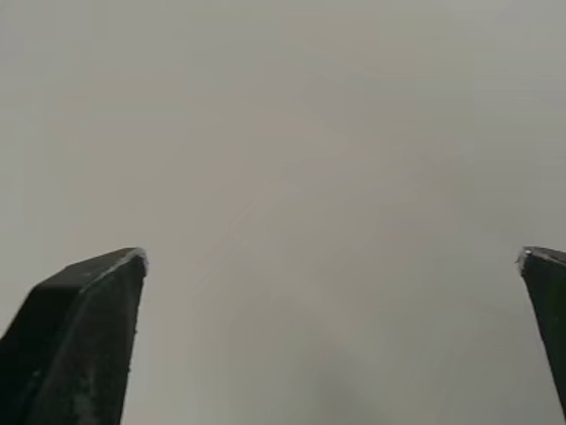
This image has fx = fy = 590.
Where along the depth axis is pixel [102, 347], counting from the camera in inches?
3.0

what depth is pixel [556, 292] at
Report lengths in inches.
3.5

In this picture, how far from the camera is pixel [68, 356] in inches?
2.6

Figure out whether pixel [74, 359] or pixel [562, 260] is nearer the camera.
pixel [74, 359]

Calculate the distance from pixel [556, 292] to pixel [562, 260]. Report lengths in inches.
0.2

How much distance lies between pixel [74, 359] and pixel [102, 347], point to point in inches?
0.4

